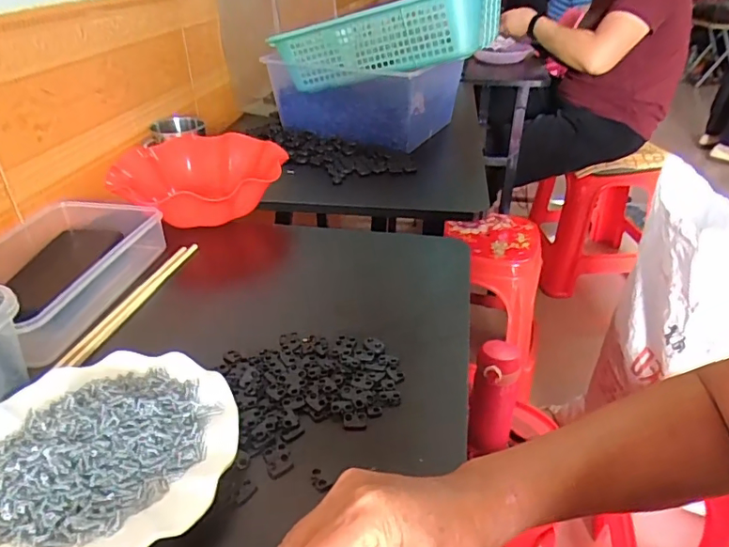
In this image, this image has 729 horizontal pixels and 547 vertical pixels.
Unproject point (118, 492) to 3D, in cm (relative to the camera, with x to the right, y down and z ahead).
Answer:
(-16.1, 14.3, 34.5)

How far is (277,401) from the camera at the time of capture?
421mm

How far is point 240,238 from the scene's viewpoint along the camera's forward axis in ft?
2.245

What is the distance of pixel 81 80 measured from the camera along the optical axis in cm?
69.6

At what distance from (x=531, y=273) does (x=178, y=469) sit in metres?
1.043

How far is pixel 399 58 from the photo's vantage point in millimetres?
808

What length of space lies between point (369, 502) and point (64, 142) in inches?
24.58

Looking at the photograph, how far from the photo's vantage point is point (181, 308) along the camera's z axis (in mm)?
640

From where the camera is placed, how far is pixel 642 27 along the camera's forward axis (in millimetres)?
1364

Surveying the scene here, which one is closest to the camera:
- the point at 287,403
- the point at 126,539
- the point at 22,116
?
the point at 126,539

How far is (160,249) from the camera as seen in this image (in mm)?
650

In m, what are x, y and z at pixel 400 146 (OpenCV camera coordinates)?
(0.061, -0.216, 0.896)

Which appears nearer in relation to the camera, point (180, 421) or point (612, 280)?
point (180, 421)

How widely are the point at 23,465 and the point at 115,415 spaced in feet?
0.194

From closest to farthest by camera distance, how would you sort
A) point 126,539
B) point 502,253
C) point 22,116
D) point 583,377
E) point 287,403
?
point 126,539 → point 287,403 → point 22,116 → point 502,253 → point 583,377

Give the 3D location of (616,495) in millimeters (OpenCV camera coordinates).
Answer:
(159, 140, 333)

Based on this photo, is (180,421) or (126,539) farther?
(180,421)

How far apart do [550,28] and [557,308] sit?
0.897 meters

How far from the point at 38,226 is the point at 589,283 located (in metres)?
1.651

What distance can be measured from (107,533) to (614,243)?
7.126 feet

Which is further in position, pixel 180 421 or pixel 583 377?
pixel 583 377

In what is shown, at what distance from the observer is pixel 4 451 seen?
0.367 metres

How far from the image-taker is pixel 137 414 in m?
0.379
